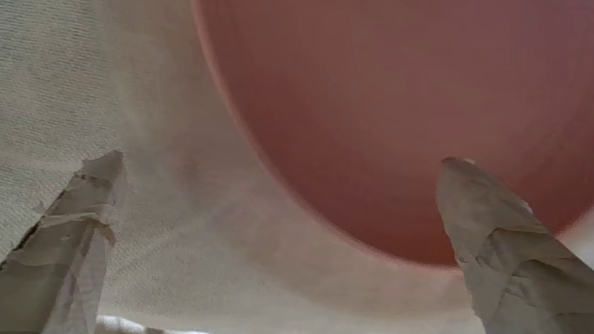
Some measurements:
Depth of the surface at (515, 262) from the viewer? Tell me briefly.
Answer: The camera is 9.6 centimetres from the surface at (515, 262).
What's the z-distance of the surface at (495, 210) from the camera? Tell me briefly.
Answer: It's roughly 11.0 centimetres from the lens.
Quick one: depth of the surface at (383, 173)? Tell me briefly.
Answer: I'd say 16.5 centimetres.
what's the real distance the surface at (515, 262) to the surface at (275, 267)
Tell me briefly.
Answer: Estimated: 7.6 centimetres.
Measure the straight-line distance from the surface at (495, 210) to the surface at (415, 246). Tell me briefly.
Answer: It comes to 4.6 centimetres.
